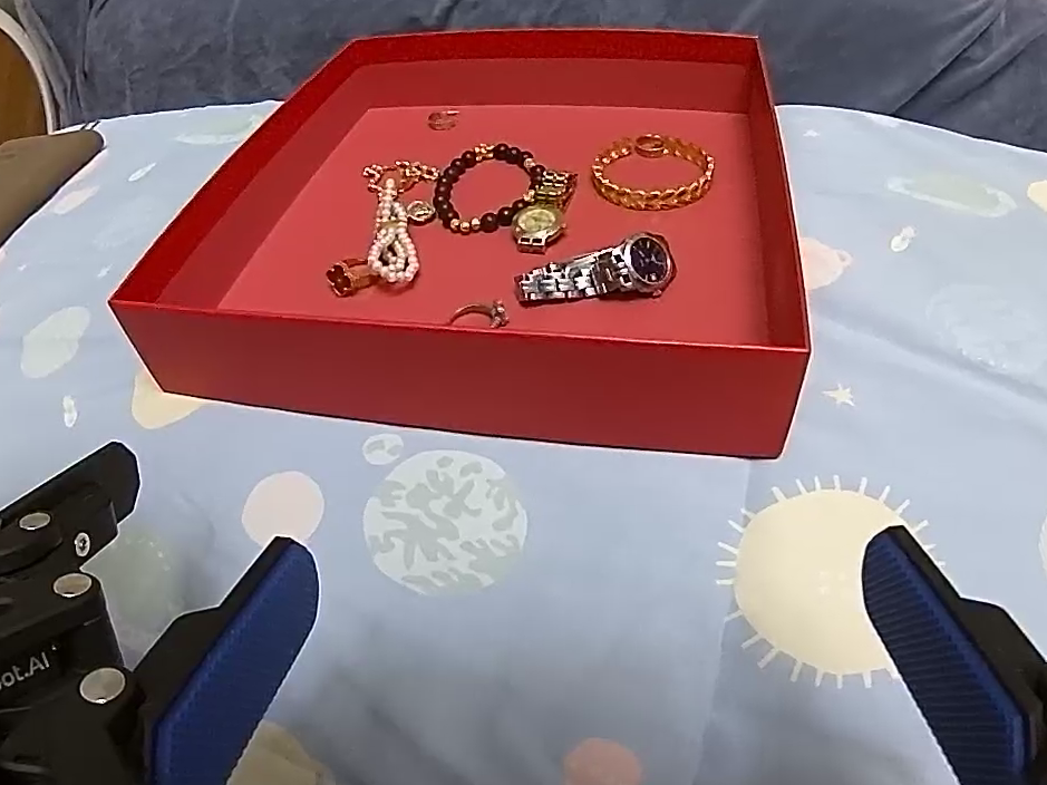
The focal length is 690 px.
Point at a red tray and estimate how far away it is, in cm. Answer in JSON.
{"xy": [233, 315], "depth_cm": 20.1}
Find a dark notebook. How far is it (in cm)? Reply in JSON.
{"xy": [22, 174], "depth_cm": 38.0}
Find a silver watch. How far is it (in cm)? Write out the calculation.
Location: (629, 270)
Endpoints: (523, 273), (673, 262)
Size in pixels = sqrt((673 - 523)**2 + (273 - 262)**2) = 150 px
Physical size ~ 5.9 cm
Depth = focal length * physical size / size in pixels = 690 * 5.9 / 150 = 27.1 cm
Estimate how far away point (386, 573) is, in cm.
18.9
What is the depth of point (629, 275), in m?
0.260
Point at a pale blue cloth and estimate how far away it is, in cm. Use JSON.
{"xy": [585, 687], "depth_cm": 16.4}
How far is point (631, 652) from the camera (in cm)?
17.0
